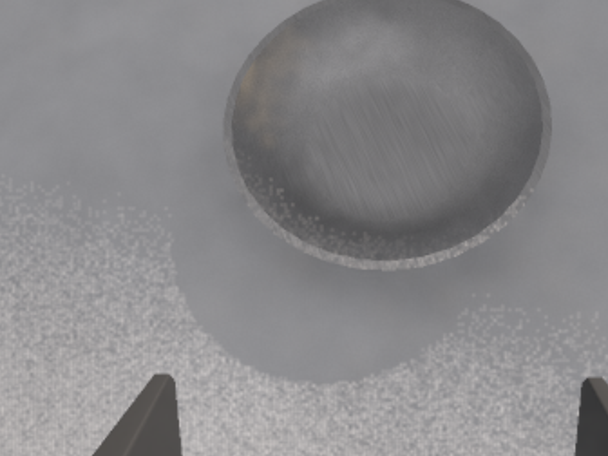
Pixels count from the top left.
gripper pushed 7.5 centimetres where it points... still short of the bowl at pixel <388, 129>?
yes
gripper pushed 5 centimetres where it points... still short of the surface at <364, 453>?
yes
